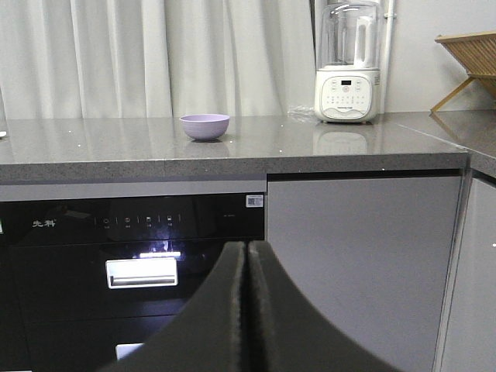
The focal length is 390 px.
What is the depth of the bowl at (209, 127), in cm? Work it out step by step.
Actual span ≈ 11.0 cm
Edges: (183, 127), (226, 127)
Span in the image = 226 - 183 = 43 px
Distance = focal length × actual span / span in the image = 390 × 11.0 / 43 = 99.8 cm
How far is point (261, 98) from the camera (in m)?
1.450
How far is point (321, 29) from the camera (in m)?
1.325
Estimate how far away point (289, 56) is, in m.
1.434
